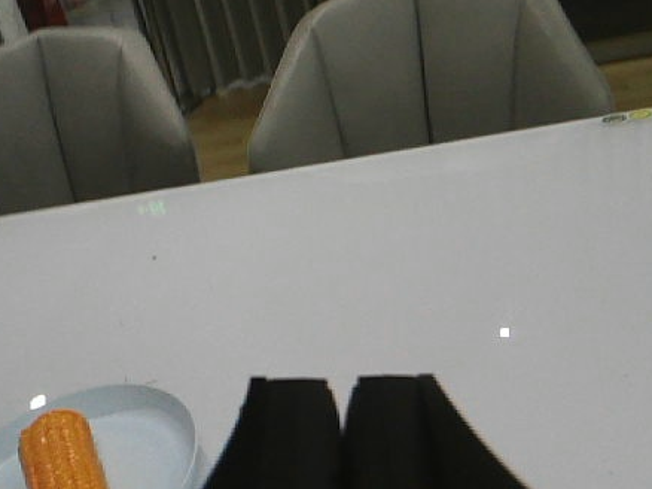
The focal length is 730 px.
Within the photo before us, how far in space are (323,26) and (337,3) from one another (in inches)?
1.68

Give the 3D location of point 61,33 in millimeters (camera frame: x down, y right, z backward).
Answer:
(-352, -441, -1229)

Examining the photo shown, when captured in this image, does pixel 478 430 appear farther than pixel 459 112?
No

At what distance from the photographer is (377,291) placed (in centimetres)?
63.2

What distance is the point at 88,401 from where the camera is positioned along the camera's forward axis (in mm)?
555

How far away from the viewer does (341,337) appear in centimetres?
58.3

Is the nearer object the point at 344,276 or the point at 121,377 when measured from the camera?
the point at 121,377

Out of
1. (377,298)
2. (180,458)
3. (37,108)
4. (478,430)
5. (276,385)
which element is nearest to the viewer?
(276,385)

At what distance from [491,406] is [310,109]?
0.637 m

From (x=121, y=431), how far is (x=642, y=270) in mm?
418

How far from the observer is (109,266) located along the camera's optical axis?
78.4 cm

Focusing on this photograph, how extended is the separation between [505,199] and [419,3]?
0.417 metres

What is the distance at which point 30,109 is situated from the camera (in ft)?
4.052

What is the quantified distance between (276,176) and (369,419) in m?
0.818

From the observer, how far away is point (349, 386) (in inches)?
20.78

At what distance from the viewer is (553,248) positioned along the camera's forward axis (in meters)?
0.638

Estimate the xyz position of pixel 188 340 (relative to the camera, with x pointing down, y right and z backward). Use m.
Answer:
(0.082, -0.117, -0.627)

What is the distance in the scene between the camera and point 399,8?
1.035 m

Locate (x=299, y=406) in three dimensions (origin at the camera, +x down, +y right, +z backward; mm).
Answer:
(24, -4, -109)

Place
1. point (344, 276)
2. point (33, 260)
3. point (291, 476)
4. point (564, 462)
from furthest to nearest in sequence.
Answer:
point (33, 260), point (344, 276), point (564, 462), point (291, 476)

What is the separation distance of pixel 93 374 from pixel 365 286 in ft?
0.786

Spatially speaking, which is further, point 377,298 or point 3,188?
point 3,188

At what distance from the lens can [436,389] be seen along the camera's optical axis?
0.373 feet
